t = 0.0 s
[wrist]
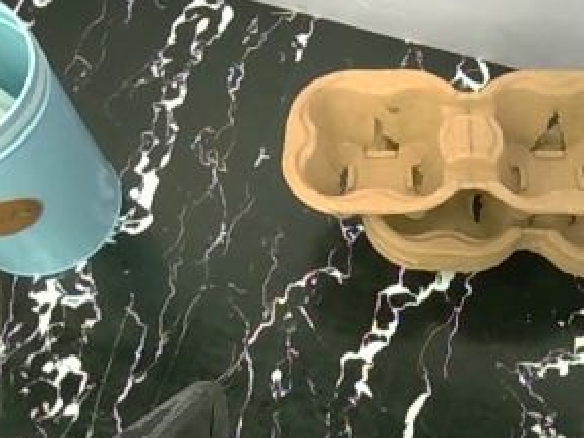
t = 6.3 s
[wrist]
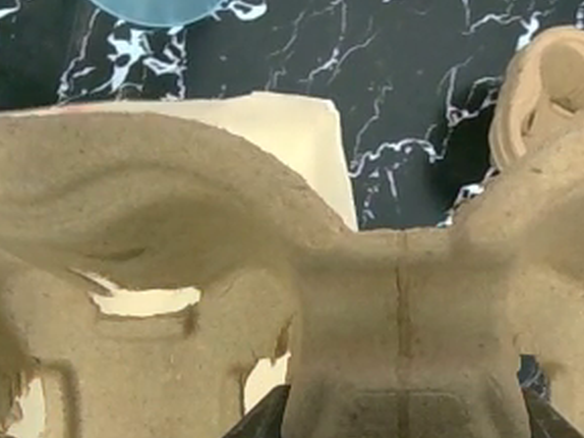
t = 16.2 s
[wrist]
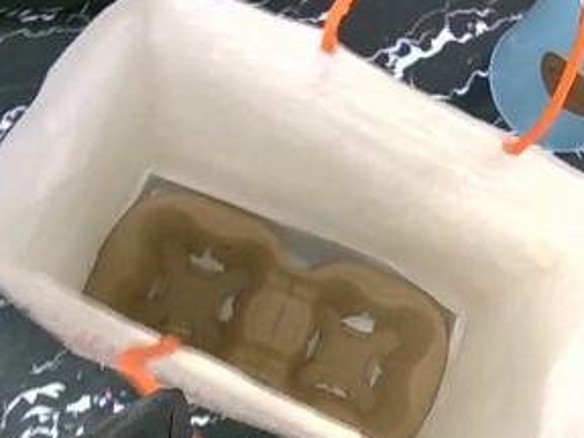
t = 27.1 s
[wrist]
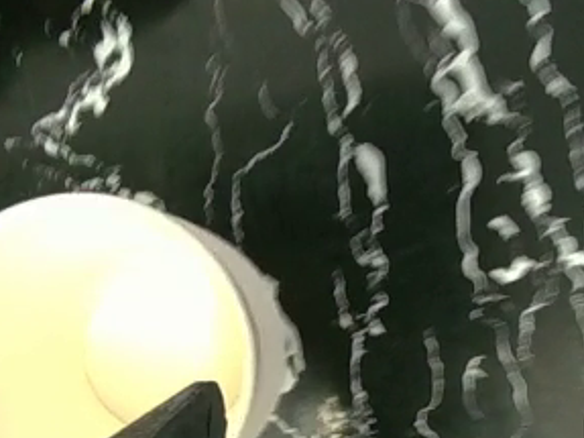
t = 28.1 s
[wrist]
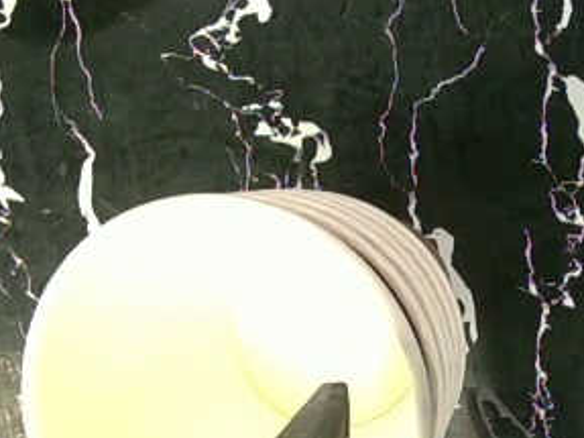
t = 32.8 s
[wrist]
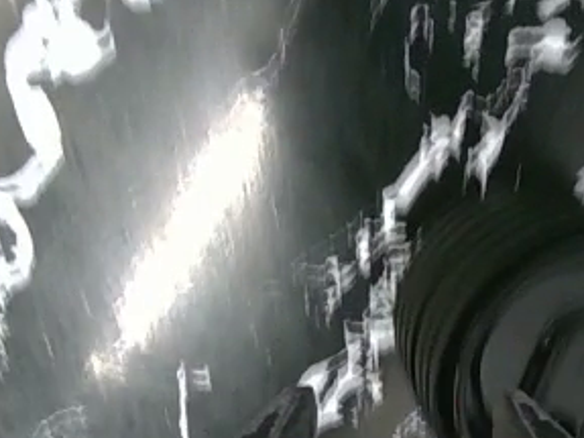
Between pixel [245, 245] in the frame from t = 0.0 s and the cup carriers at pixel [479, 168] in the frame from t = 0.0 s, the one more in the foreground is the cup carriers at pixel [479, 168] in the frame from t = 0.0 s.
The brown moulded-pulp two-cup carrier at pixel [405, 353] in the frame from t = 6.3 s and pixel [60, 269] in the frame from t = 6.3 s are 7.0 centimeters apart.
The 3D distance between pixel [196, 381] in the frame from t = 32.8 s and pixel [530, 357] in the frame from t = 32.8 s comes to 13.1 centimeters.
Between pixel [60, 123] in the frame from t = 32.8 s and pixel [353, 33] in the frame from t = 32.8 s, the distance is 9.9 centimeters.
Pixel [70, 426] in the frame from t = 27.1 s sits 24.5 centimeters from the camera.
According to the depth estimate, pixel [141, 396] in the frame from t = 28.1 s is 19.5 centimeters from the camera.
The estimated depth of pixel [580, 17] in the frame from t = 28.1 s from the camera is 28.0 centimeters.
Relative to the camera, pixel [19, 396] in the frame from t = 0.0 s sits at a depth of 53.3 centimeters.
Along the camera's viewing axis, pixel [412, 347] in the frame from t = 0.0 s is 52.1 centimeters out.
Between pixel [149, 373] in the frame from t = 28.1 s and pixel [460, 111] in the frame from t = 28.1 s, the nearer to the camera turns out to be pixel [149, 373] in the frame from t = 28.1 s.
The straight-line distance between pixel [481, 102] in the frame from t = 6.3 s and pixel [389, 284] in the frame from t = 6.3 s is 45.3 centimeters.
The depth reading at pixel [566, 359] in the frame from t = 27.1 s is 34.3 centimeters.
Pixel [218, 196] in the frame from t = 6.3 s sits 11.7 centimeters from the camera.
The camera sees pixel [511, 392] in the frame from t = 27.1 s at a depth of 34.4 centimeters.
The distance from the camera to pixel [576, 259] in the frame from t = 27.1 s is 34.7 centimeters.
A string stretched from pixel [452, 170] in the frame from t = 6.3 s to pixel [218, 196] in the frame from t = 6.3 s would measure 43.0 centimeters.
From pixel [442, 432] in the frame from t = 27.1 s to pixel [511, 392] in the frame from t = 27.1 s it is 3.6 centimeters.
